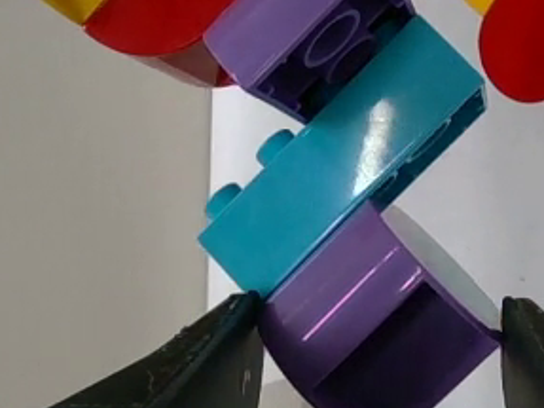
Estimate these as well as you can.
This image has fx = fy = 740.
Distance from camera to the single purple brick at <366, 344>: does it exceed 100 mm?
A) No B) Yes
B
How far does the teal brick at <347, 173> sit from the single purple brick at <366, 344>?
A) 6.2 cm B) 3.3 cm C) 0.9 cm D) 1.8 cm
B
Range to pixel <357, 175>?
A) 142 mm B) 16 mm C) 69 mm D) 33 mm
A
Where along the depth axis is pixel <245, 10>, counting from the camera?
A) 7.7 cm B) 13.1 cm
B
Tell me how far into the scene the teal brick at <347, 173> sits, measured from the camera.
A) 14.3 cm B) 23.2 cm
A
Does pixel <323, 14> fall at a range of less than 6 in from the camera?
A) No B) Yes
B
